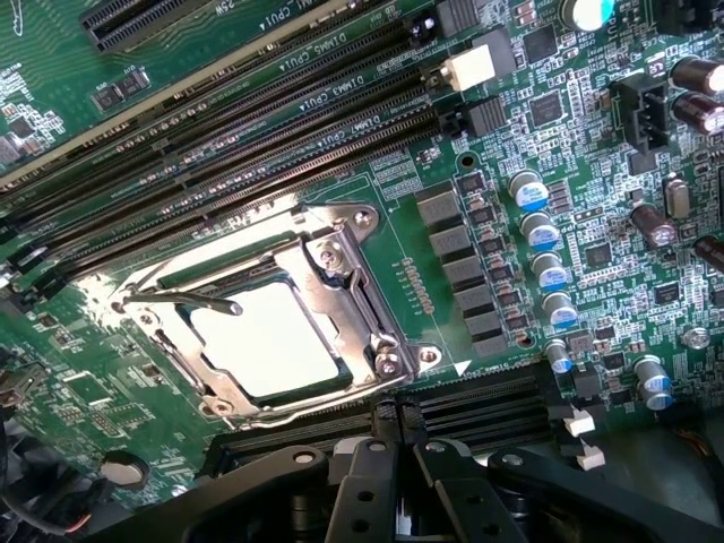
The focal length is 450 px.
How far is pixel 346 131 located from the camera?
115 millimetres

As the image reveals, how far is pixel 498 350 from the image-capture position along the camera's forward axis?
144mm

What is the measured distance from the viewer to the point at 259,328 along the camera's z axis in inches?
5.75

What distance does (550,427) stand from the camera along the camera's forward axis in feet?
0.490

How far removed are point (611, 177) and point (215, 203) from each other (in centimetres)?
10.8

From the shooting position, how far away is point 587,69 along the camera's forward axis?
103mm

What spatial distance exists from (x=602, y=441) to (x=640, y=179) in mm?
107

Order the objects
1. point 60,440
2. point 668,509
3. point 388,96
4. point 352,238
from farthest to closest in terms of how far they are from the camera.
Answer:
point 60,440
point 352,238
point 388,96
point 668,509

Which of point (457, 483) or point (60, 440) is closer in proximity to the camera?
point (457, 483)

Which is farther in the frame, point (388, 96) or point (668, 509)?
point (388, 96)

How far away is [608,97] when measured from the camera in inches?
4.15

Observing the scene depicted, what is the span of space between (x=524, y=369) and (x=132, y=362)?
0.147m

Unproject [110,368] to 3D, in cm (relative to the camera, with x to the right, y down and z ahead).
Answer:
(-10.0, 3.7, 17.7)

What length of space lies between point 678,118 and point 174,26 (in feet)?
0.401

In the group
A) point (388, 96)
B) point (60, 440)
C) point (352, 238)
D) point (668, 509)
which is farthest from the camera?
point (60, 440)

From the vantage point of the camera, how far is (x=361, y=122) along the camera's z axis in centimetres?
11.3

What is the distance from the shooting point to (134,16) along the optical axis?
0.097 metres

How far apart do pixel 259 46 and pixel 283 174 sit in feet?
0.102

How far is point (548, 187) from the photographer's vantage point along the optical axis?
0.388 ft

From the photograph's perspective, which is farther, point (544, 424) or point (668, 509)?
point (544, 424)

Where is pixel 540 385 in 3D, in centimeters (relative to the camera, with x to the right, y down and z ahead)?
(5.9, 3.6, 14.7)

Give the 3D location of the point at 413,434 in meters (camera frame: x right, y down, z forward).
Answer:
(0.014, 0.042, 0.118)

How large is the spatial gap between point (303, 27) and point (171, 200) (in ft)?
0.196
